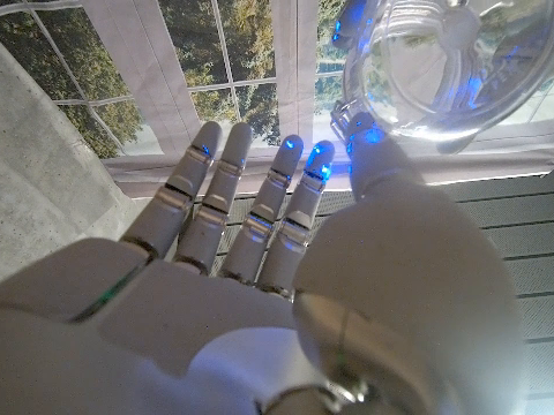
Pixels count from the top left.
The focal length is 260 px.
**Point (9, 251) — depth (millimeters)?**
555mm

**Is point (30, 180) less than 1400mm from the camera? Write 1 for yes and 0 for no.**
1

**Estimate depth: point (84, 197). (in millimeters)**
803mm

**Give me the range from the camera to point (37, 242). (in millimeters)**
623mm

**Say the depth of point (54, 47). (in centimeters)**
58.2cm

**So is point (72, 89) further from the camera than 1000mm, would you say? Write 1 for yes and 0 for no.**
0

